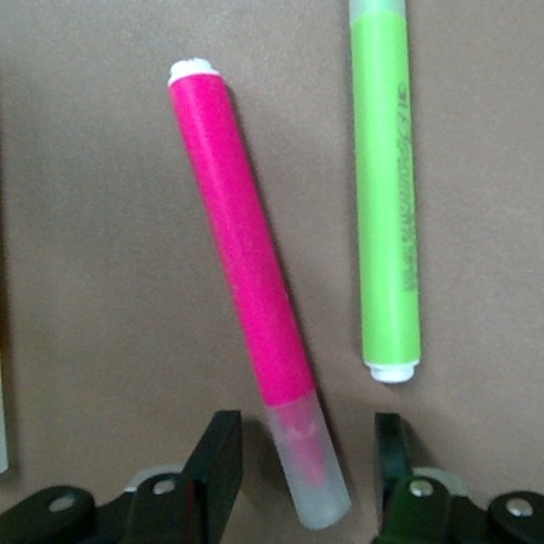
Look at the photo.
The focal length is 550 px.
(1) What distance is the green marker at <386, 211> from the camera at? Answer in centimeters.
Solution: It's about 14.1 cm away.
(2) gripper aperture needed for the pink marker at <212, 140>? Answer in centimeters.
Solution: Something like 1.4 cm.
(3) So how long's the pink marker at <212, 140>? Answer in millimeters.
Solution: It's 132 mm long.
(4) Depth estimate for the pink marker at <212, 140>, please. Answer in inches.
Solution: Depth: 5.7 in.
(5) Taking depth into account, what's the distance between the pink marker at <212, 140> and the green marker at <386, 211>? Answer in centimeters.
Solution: Estimated: 5.0 cm.
